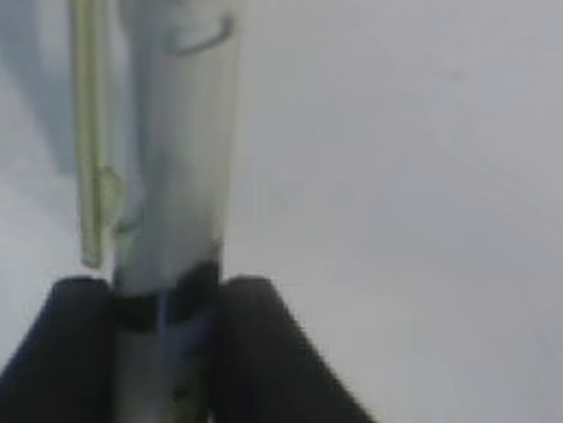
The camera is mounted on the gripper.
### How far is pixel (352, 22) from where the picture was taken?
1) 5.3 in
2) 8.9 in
1

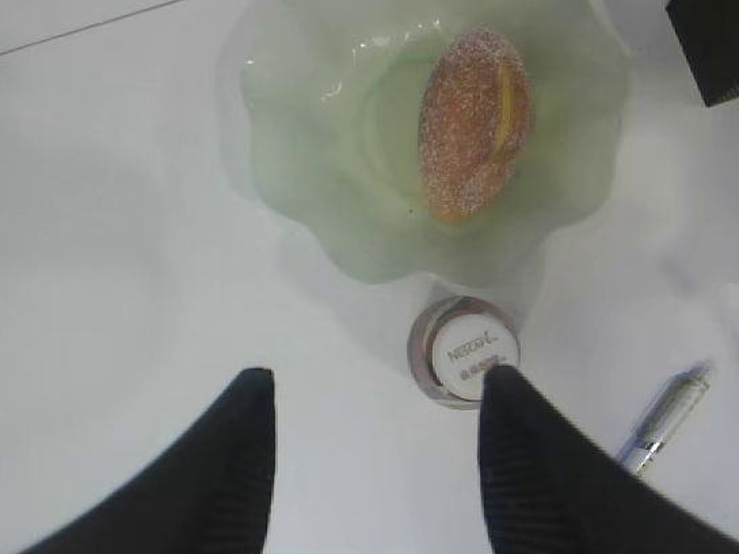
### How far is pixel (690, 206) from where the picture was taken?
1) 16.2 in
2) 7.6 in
1

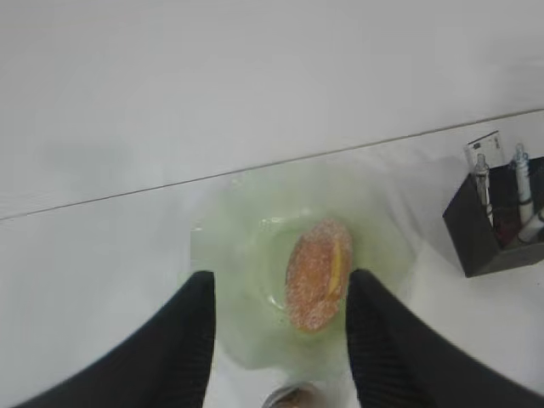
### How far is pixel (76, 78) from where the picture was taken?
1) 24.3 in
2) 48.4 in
1

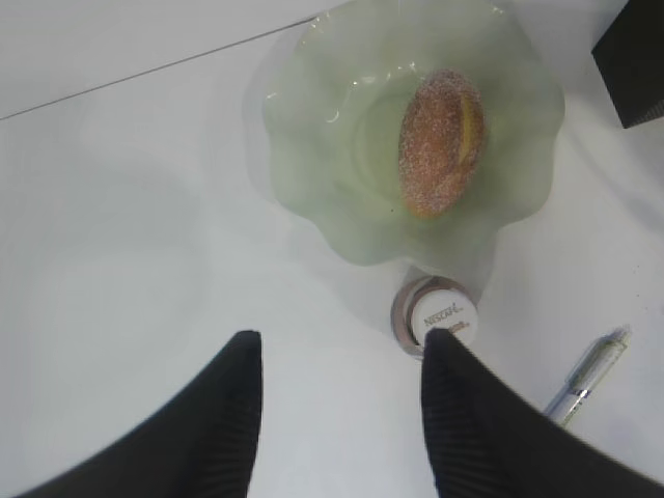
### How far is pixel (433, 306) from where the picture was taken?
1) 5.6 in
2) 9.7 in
2

